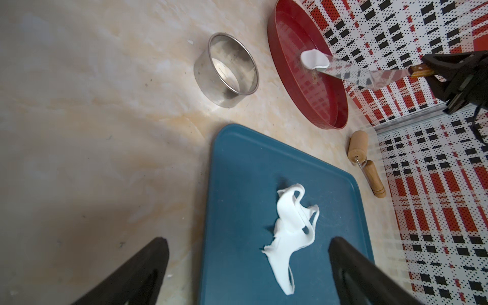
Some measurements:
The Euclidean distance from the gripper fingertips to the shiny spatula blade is 424 mm.
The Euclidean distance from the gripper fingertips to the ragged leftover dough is 131 mm.
